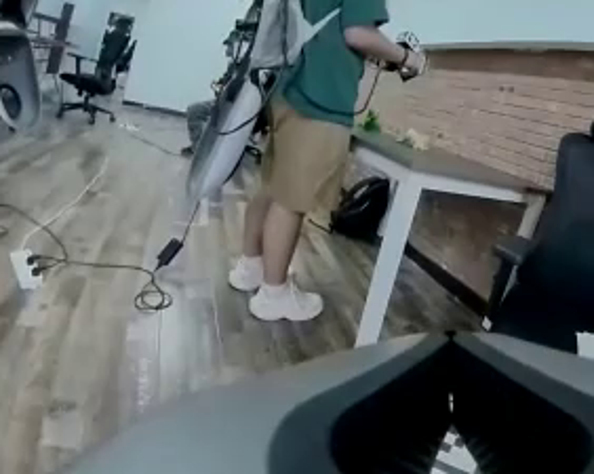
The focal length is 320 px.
(1) Is point [333, 15] nearer to the camera than point [199, 272], or the other way round?
Solution: point [333, 15]
(2) At what distance from the camera does point [403, 283] appear? A rough figure will do.
Solution: ~165 centimetres
(3) How far does the table near [449, 188] lie from the point of view of this shot? A rough figure will do.
Solution: ~86 centimetres
(4) What's the z-distance of point [270, 232] from the camera? A rough figure will do.
Solution: ~112 centimetres
(5) So how far away from us is point [411, 188] in this picture? A rough figure will do.
Solution: ~84 centimetres
(6) How far does the camera sit from point [375, 270]? A rough figure will do.
Solution: ~98 centimetres
(7) How much distance separates the camera from point [209, 333]? A rough figure will do.
Solution: ~116 centimetres
(8) If you stretched a string from point [199, 272] straight to the table near [449, 188], how long would it be? A rough figure will do.
Solution: ~109 centimetres
